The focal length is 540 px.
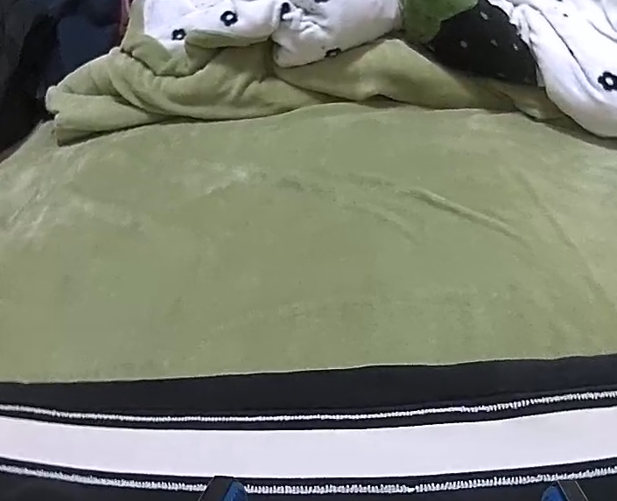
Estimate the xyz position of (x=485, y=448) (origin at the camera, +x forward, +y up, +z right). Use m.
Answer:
(0.243, -0.097, 0.086)

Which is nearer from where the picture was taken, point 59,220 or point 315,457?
point 315,457

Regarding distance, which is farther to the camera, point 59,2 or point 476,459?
point 59,2

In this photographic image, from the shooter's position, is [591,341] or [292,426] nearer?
[292,426]

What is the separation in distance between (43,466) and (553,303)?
349 millimetres

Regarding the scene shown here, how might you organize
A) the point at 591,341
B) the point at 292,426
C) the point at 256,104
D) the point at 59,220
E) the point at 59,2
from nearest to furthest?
1. the point at 292,426
2. the point at 591,341
3. the point at 59,220
4. the point at 256,104
5. the point at 59,2

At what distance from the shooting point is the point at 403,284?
15.10 inches

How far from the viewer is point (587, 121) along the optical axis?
21.95 inches

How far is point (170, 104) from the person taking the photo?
2.451ft

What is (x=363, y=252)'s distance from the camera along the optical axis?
42.5 cm

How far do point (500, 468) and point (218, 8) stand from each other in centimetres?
67.2

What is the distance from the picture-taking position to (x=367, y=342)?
1.117ft

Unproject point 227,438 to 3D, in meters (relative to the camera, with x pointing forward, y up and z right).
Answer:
(0.276, -0.099, -0.045)

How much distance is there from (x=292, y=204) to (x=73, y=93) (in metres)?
0.535

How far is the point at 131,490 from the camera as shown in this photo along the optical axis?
0.842 ft

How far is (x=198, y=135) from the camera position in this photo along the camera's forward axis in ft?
2.315

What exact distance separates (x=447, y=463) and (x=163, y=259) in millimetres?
310

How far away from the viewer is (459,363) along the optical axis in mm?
314

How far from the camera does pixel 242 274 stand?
1.384 feet

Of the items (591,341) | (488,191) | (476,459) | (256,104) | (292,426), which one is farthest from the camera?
(256,104)

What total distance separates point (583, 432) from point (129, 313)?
0.331 metres

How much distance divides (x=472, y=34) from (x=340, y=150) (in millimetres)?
226

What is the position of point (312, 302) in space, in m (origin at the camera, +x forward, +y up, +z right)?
(0.383, -0.036, 0.003)
